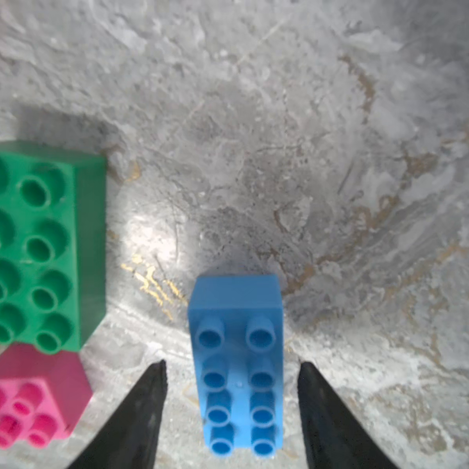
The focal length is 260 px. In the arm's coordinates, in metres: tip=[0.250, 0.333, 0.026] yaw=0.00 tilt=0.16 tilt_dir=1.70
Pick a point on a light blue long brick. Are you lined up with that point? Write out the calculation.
Light blue long brick: pixel (237, 389)
Where the gripper would land: (234, 379)
Gap right in the picture ≈ 0.001 m
Gap up in the picture ≈ 0.000 m
Picture right, in the arm's axes = (cos(yaw), sin(yaw)) = (cos(0.00), sin(0.00)) = (1.000, 0.000)
Picture up, in the arm's axes = (-sin(yaw), cos(yaw)) = (0.000, 1.000)
Move = gap right × picture right + gap up × picture up = 0.001 × (1.000, 0.000) + 0.000 × (0.000, 1.000) = (0.001, 0.000) m
Goal = tip + move = (0.250, 0.333) + (0.001, 0.000) = (0.251, 0.333) m
Distance to move = √(0.001² + 0.000²) = 0.001 m
Lined up (within 0.02 m)? 0.001 < 0.02, so yes
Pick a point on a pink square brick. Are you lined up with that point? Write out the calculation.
Pink square brick: pixel (31, 393)
Where the gripper would land: (234, 379)
Gap right in the picture ≈ -0.078 m
Gap up in the picture ≈ -0.010 m
Picture right, in the arm's axes = (cos(yaw), sin(yaw)) = (cos(0.00), sin(0.00)) = (1.000, 0.000)
Picture up, in the arm's axes = (-sin(yaw), cos(yaw)) = (0.000, 1.000)
Move = gap right × picture right + gap up × picture up = -0.078 × (1.000, 0.000) + (-0.010) × (0.000, 1.000) = (-0.078, -0.010) m
Goal = tip + move = (0.250, 0.333) + (-0.078, -0.010) = (0.172, 0.323) m
Distance to move = √((-0.078)² + (-0.010)²) = 0.079 m
Lined up (within 0.02 m)? 0.079 ≥ 0.02, so no
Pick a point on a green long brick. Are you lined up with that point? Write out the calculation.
Green long brick: pixel (31, 244)
Where the gripper would land: (234, 379)
Gap right in the picture ≈ -0.061 m
Gap up in the picture ≈ 0.049 m
Picture right, in the arm's axes = (cos(yaw), sin(yaw)) = (cos(0.00), sin(0.00)) = (1.000, 0.000)
Picture up, in the arm's axes = (-sin(yaw), cos(yaw)) = (0.000, 1.000)
Move = gap right × picture right + gap up × picture up = -0.061 × (1.000, 0.000) + 0.049 × (0.000, 1.000) = (-0.061, 0.049) m
Goal = tip + move = (0.250, 0.333) + (-0.061, 0.049) = (0.189, 0.382) m
Distance to move = √((-0.061)² + 0.049²) = 0.078 m
Lined up (within 0.02 m)? 0.078 ≥ 0.02, so no
